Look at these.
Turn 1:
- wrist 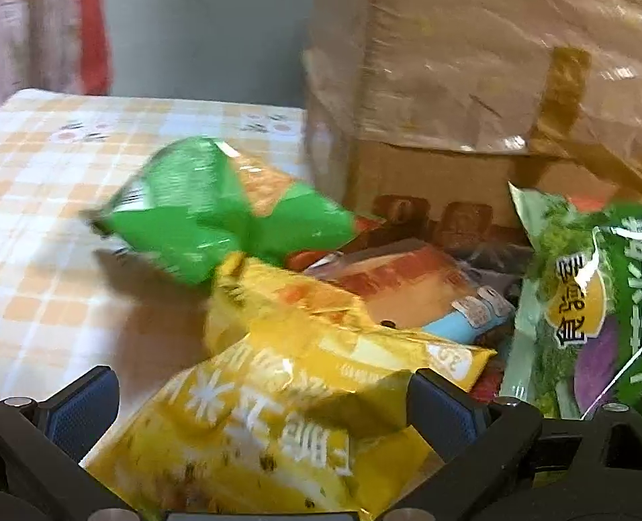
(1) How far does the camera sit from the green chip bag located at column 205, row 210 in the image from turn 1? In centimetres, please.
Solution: approx. 20.7 centimetres
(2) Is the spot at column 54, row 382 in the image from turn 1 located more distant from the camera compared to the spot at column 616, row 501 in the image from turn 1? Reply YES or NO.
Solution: YES
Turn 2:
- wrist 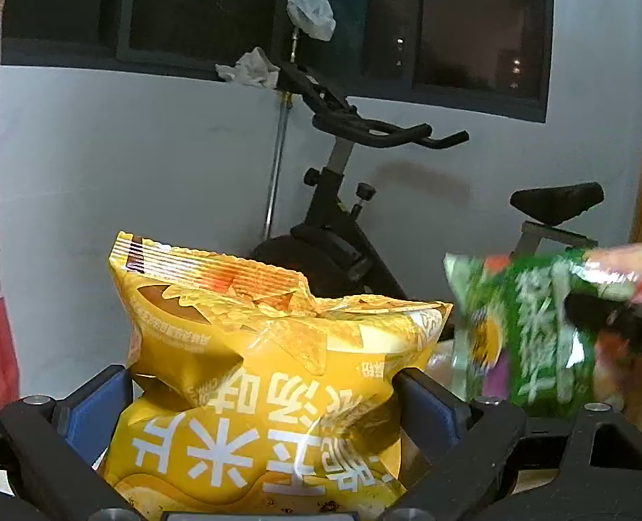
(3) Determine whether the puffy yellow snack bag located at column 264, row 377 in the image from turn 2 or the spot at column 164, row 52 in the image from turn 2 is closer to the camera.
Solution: the puffy yellow snack bag located at column 264, row 377 in the image from turn 2
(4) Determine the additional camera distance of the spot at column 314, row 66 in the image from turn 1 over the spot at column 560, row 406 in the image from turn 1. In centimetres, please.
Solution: approx. 19.1 centimetres
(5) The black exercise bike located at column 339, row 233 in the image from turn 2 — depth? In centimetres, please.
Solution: approx. 143.1 centimetres
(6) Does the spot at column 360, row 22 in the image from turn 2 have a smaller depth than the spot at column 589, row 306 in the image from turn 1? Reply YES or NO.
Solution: NO
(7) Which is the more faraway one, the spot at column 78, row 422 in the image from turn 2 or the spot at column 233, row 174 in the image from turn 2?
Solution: the spot at column 233, row 174 in the image from turn 2
